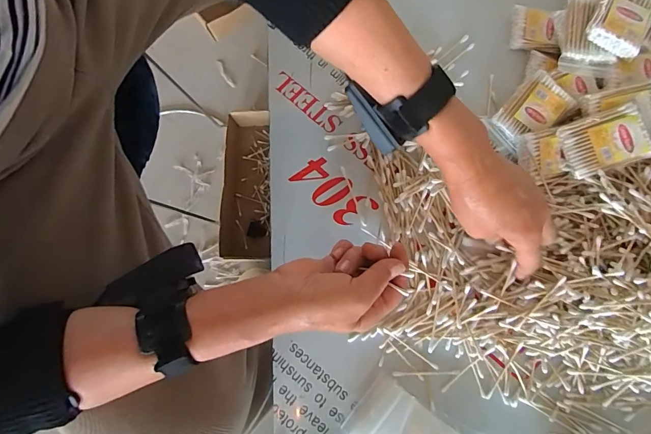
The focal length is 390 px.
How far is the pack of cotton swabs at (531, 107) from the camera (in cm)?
42.1
